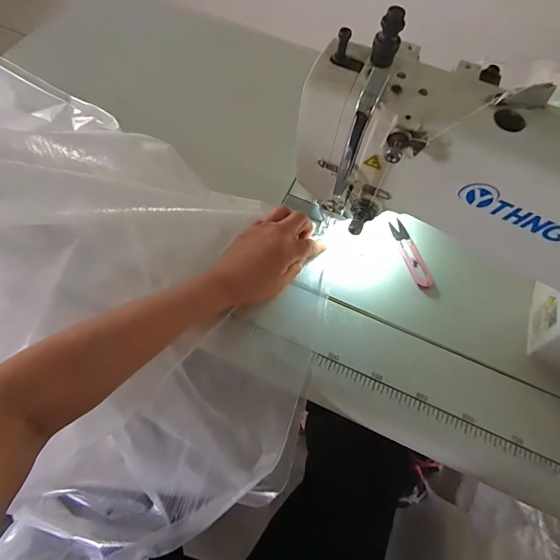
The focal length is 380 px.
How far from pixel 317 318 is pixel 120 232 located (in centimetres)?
24.4

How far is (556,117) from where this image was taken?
28.8 centimetres

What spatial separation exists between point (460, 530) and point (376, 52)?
71.1 centimetres

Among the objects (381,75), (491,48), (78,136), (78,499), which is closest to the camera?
(381,75)

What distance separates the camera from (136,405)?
0.396 metres

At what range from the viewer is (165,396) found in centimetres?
40.5

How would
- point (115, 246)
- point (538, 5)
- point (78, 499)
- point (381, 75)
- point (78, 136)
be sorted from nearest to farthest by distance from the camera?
point (381, 75) → point (78, 136) → point (115, 246) → point (78, 499) → point (538, 5)

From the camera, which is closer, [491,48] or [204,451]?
[204,451]

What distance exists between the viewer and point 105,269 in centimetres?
41.5

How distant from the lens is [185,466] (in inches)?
16.19

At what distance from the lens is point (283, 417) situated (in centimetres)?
41.0

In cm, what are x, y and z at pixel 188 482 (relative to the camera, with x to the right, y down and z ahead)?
(-9.7, 21.5, 41.1)

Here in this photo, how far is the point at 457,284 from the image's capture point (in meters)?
0.470

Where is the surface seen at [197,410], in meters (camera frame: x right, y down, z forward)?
(-0.088, 0.139, 0.411)

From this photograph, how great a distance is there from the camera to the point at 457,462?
40.6 cm

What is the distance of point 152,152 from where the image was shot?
0.436 metres

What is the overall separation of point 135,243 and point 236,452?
10.10 inches

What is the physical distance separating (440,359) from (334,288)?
0.462ft

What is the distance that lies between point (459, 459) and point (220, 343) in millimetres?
279

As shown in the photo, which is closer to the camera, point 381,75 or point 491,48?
point 381,75

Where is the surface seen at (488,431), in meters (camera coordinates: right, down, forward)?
(0.215, 0.156, 0.402)

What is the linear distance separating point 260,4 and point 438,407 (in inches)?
80.74

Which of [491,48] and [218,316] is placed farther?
[491,48]
